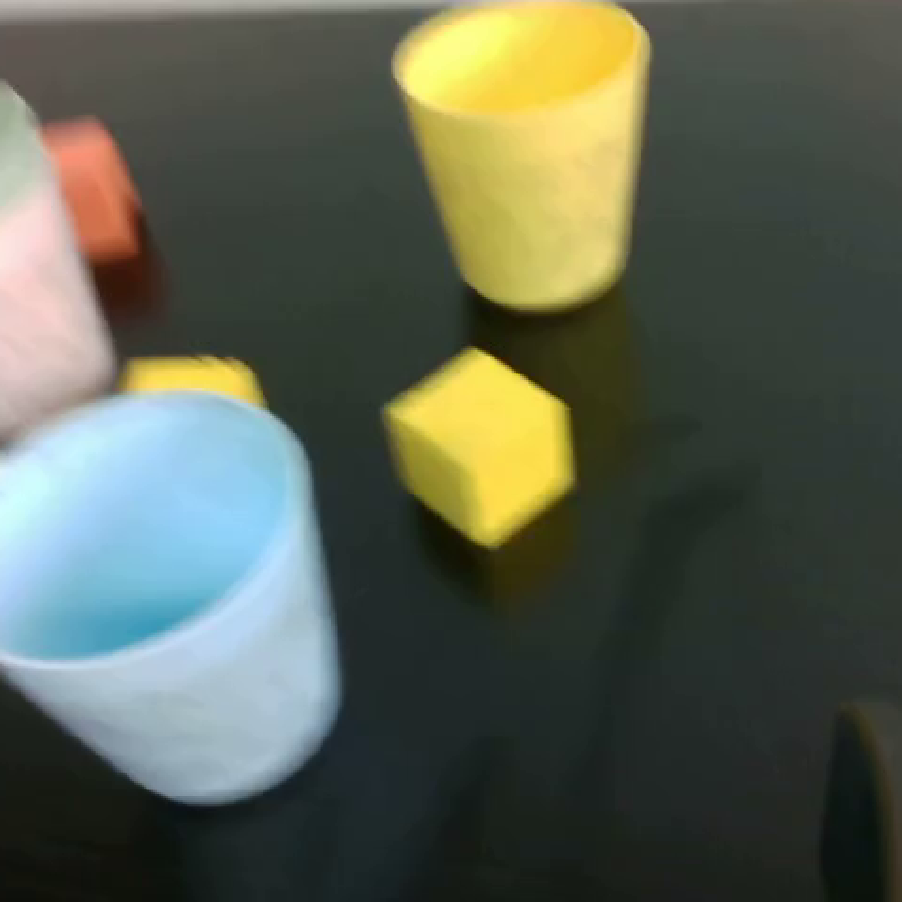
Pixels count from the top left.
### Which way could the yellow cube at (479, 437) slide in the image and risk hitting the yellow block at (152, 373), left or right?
left

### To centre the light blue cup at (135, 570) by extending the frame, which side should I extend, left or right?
left

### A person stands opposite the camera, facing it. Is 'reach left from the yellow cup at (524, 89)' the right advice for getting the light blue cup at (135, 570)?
no

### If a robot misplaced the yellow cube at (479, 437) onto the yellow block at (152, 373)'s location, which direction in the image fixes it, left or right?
right

